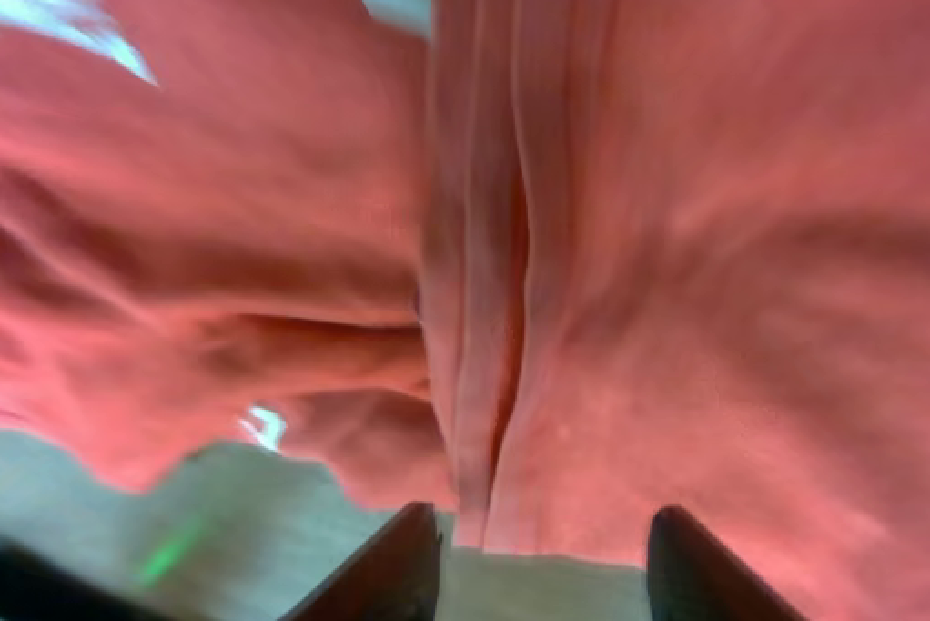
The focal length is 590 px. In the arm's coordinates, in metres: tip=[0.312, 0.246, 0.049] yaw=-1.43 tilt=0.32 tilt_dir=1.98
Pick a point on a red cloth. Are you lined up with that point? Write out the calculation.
Red cloth: pixel (759, 199)
Going straight down, the gripper lands at: (616, 347)
Offset right in the picture ≈ 0.027 m
Offset up in the picture ≈ 0.040 m
Picture right, in the arm's axes = (cos(yaw), sin(yaw)) = (cos(-1.43), sin(-1.43)) = (0.140, -0.990)
Picture up, in the arm's axes = (-sin(yaw), cos(yaw)) = (0.990, 0.140)
Move = offset right · picture right + offset up · picture up = 0.027 · (0.140, -0.990) + 0.040 · (0.990, 0.140) = (0.043, -0.021) m
New position = tip + move = (0.312, 0.246) + (0.043, -0.021) = (0.355, 0.225) m
Distance to move = √(0.043² + (-0.021)²) = 0.048 m
Lined up (within 0.02 m)? 0.048 ≥ 0.02, so no
